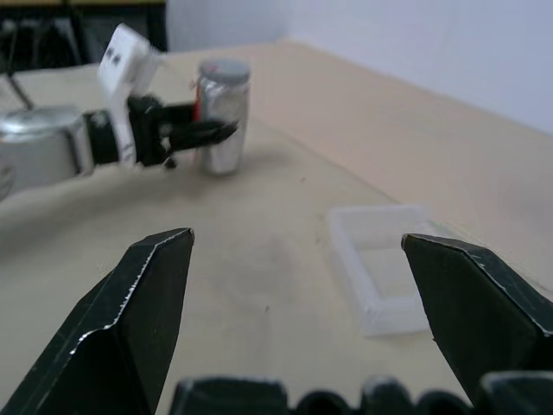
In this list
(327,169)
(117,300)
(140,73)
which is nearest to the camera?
(117,300)

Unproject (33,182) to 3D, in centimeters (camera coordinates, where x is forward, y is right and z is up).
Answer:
(27.2, -19.0, 2.0)

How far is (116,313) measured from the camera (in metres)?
0.059

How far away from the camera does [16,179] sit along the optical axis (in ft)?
0.859

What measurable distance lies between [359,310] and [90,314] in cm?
21.6

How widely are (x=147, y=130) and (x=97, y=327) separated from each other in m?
0.264

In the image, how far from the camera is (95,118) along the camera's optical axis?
11.38 inches

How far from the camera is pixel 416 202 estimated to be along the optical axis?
1.235 ft

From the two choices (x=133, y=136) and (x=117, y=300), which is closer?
(x=117, y=300)

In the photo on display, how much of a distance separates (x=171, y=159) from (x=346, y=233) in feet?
0.650

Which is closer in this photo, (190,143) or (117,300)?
(117,300)

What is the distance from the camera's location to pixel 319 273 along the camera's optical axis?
285mm

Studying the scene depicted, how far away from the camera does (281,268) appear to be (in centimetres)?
28.7

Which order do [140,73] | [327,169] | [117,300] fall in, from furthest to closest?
[327,169], [140,73], [117,300]

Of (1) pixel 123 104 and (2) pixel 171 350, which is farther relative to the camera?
(1) pixel 123 104

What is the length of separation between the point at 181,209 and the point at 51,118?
0.131 meters

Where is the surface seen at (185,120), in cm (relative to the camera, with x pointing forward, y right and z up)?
(33.1, -8.2, 8.4)

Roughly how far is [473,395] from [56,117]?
1.034 feet

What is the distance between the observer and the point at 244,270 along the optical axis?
281 millimetres

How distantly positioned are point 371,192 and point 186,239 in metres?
0.325

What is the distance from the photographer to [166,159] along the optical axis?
323 millimetres

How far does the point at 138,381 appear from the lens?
0.064 meters

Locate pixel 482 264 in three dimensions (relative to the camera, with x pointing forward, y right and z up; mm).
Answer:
(70, 44, -12)
